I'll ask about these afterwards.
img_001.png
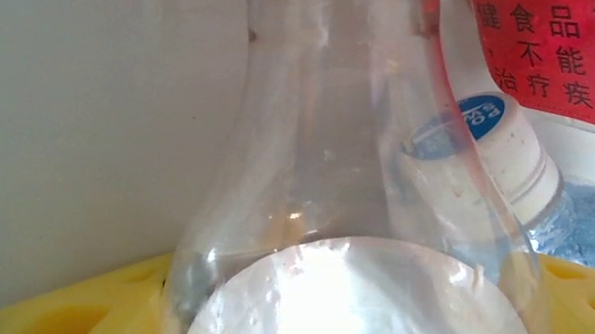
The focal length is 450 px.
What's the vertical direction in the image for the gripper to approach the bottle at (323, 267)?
up

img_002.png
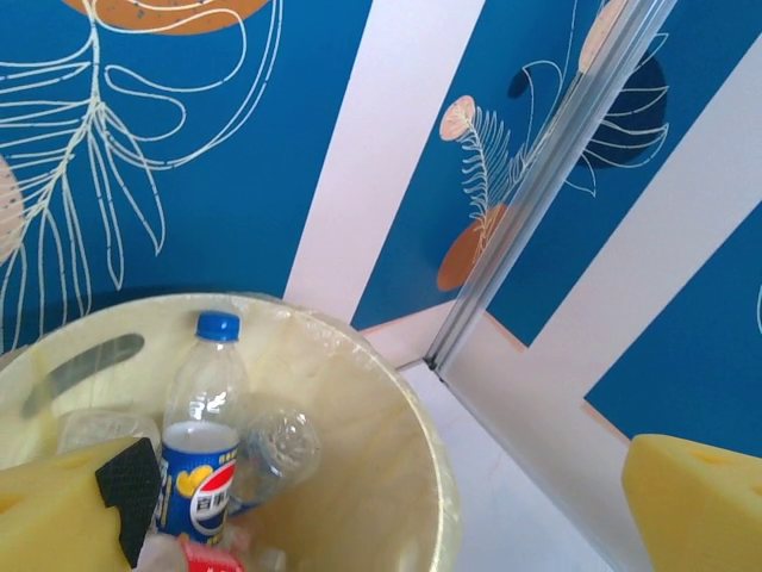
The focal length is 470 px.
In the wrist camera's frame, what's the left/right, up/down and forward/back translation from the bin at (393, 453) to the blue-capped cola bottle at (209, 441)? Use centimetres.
13.3 cm left, 1.1 cm up, 0.7 cm back

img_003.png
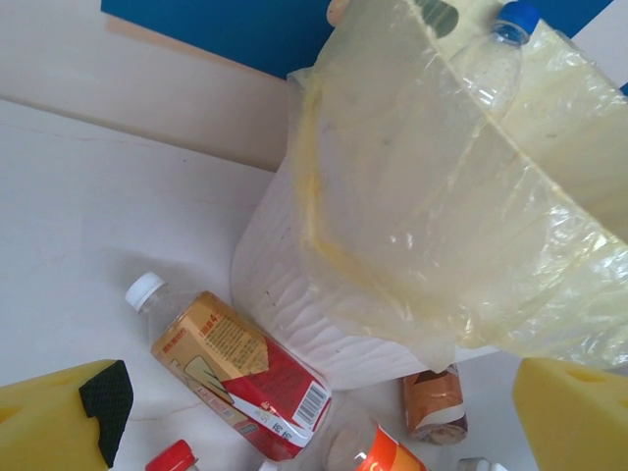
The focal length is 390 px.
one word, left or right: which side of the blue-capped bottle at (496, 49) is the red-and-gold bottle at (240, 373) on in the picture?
left

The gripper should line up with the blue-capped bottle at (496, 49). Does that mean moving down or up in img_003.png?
up

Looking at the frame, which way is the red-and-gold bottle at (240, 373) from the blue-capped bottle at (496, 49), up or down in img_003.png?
down

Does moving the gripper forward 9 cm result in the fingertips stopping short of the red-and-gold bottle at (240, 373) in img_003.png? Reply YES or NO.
YES

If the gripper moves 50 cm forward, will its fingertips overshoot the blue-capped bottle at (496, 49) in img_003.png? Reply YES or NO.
YES

